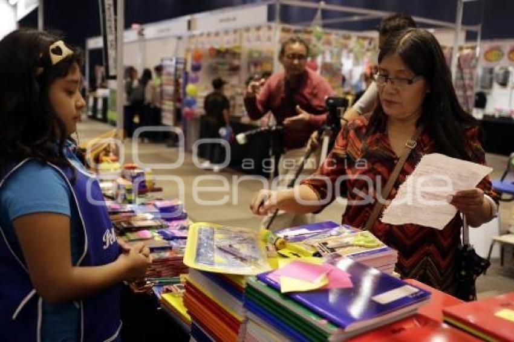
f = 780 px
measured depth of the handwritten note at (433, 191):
1.71 meters
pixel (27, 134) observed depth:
1.48 meters
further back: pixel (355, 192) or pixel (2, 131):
Pixel (355, 192)
